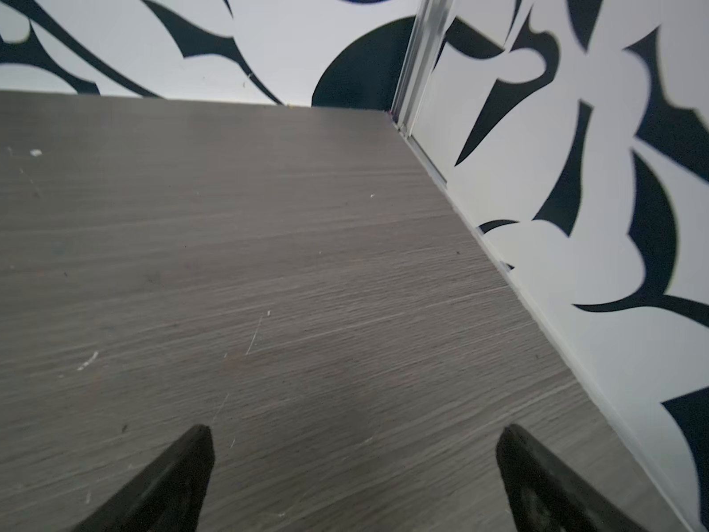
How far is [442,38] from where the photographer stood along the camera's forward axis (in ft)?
1.406

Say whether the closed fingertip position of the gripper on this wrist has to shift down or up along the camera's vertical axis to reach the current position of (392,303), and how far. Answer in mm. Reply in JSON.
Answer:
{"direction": "up", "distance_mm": 21}

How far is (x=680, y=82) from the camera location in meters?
0.218

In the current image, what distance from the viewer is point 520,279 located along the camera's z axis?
36.2cm

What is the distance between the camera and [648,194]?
24.2 cm

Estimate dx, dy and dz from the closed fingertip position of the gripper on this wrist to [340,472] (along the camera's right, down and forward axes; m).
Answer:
(-0.007, 0.059, 0.075)

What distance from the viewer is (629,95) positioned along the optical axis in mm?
246

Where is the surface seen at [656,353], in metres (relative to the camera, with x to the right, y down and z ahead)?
(0.255, 0.069, 0.249)

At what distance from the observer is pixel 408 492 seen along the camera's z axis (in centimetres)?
16.9

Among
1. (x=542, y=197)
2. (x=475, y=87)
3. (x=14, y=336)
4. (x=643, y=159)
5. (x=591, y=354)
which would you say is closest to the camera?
(x=14, y=336)

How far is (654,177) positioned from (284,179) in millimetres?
329

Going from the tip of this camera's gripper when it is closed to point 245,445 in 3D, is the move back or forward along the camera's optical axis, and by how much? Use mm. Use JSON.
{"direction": "forward", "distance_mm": 73}

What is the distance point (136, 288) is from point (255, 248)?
0.286 ft

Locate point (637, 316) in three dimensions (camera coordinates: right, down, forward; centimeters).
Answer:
(24.9, 4.1, 25.8)

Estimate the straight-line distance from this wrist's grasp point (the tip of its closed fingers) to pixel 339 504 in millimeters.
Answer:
95

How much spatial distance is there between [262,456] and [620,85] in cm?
37.6

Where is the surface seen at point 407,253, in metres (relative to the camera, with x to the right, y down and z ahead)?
(0.052, -0.011, 0.292)

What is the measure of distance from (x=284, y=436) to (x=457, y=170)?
0.398 m

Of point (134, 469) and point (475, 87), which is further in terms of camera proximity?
point (475, 87)

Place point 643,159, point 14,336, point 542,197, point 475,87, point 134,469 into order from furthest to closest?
point 475,87, point 542,197, point 643,159, point 14,336, point 134,469

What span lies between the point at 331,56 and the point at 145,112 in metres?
0.249

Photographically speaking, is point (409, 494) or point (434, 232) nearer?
point (409, 494)

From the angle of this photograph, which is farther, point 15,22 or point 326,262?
point 15,22

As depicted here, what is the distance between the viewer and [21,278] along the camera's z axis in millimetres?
200

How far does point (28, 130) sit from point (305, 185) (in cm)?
26.4

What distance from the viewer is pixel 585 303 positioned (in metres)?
0.296

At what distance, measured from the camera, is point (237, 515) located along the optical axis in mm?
148
